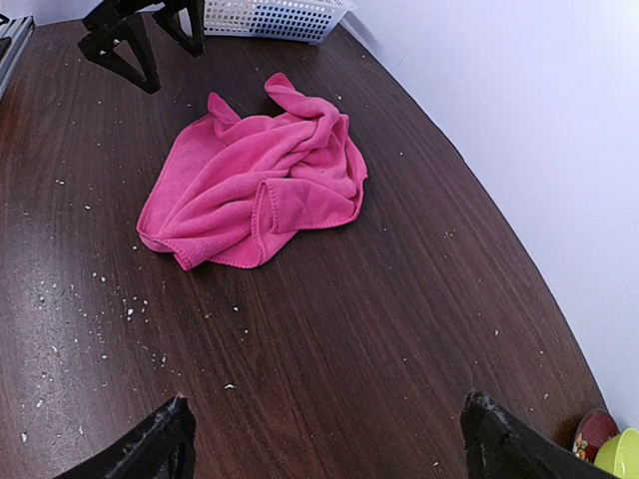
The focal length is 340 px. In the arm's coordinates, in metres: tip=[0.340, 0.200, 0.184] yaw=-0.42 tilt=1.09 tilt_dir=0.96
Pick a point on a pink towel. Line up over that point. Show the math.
Pink towel: pixel (254, 180)
Where the gripper would land: (252, 437)
Gap right in the picture: about -0.027 m
Gap up in the picture: about 0.215 m
Picture right, in the arm's axes = (cos(yaw), sin(yaw)) = (cos(-0.42), sin(-0.42)) = (0.913, -0.408)
Picture up, in the arm's axes = (-sin(yaw), cos(yaw)) = (0.408, 0.913)
Move = gap right * picture right + gap up * picture up = -0.027 * (0.913, -0.408) + 0.215 * (0.408, 0.913) = (0.063, 0.207) m
New position = tip + move = (0.340, 0.200) + (0.063, 0.207) = (0.403, 0.407) m
Distance to move = sqrt(0.063^2 + 0.207^2) = 0.216 m
Lined up already (within 0.02 m)? 0.216 >= 0.02, so no
